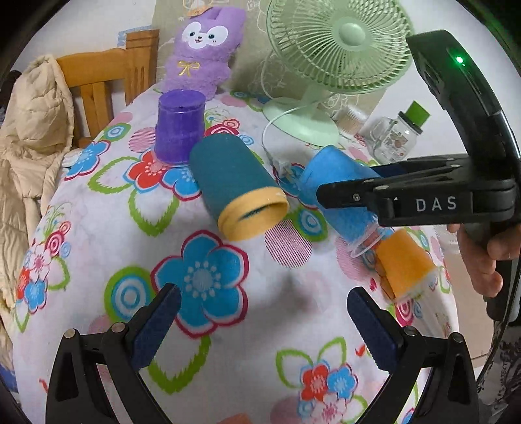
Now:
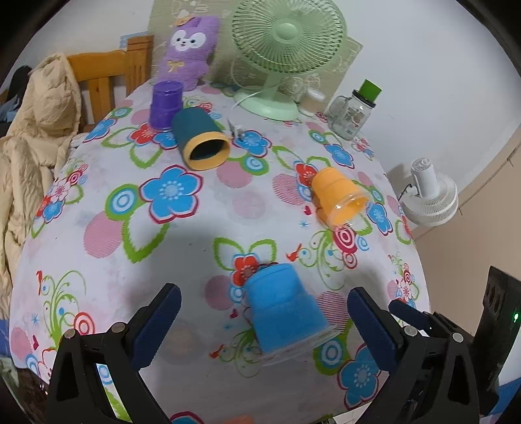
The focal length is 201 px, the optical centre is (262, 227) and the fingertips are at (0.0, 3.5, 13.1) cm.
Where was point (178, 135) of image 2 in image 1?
[203, 179]
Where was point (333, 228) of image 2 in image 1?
[396, 302]
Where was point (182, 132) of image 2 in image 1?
[212, 179]
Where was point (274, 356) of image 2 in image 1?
out of view
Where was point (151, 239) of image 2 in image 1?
[187, 362]
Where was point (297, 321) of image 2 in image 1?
out of view
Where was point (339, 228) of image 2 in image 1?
[401, 300]
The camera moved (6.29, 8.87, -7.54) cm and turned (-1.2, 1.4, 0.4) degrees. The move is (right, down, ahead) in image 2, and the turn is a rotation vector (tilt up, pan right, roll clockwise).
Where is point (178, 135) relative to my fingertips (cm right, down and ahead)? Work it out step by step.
Match in image 1: (203, 179)
Lens distortion: too large to triangulate
Estimated depth ≈ 24.6 cm
Right of the camera ≈ -11.9 cm
Down from the camera ≈ -13.0 cm
From the fingertips = (right, down, depth) − fingertips = (-11.9, -13.0, 24.6) − (0.0, 3.5, 13.1) = (-11.9, -16.5, 11.5) cm
Would closing now pinch that exact spot? no
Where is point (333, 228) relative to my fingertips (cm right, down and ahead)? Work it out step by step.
Match in image 1: (396, 302)
Lens distortion: too large to triangulate
Estimated depth ≈ 28.3 cm
Right of the camera ≈ 10.4 cm
Down from the camera ≈ 0.2 cm
From the fingertips = (right, down, depth) − fingertips = (10.4, 0.2, 28.3) − (0.0, 3.5, 13.1) = (10.4, -3.3, 15.2) cm
Would closing now pinch that exact spot? no
